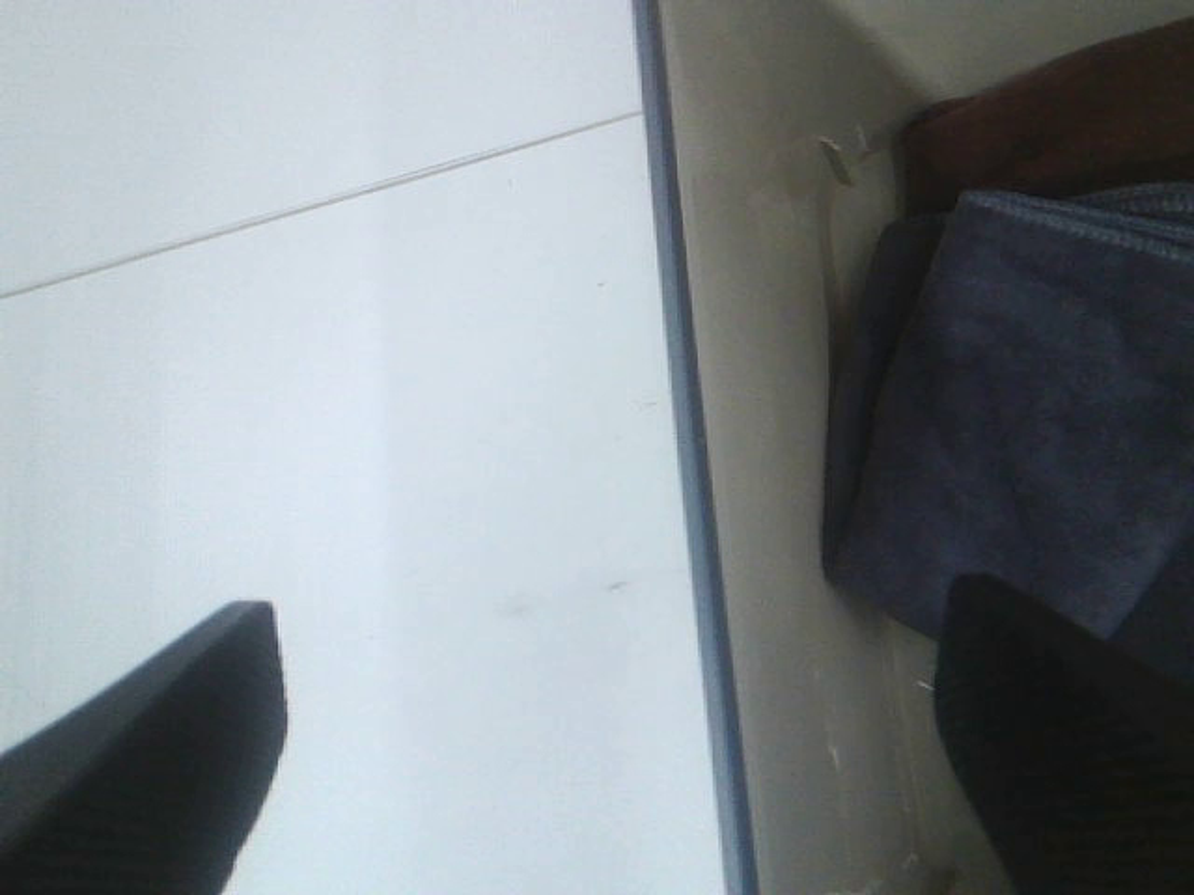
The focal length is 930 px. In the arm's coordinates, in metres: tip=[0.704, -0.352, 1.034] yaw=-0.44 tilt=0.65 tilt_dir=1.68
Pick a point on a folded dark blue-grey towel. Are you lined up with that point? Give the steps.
Folded dark blue-grey towel: at (1008, 413)
Going straight down, the gripper lands at: (762, 624)
Offset right in the image: about 0.066 m
Offset up in the image: about 0.073 m
Image right, in the arm's axes = (cos(yaw), sin(yaw)) = (cos(-0.44), sin(-0.44)) = (0.905, -0.426)
Image up, in the arm's axes = (-sin(yaw), cos(yaw)) = (0.426, 0.905)
Move = offset right * image right + offset up * image up = 0.066 * (0.905, -0.426) + 0.073 * (0.426, 0.905) = (0.091, 0.038) m
Goal = tip + move = (0.704, -0.352) + (0.091, 0.038) = (0.795, -0.314) m
Distance to move = sqrt(0.091^2 + 0.038^2) = 0.099 m
Lined up (within 0.02 m)? 0.099 >= 0.02, so no
